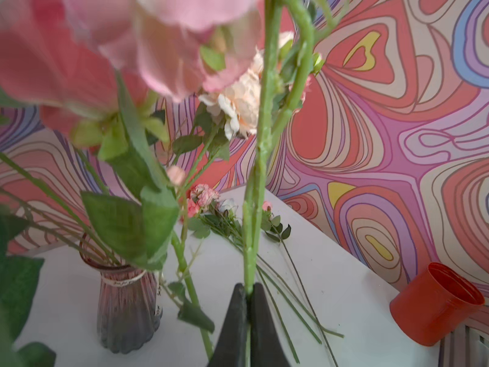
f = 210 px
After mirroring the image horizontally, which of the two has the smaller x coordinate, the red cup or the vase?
the red cup
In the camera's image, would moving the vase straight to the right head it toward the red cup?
yes
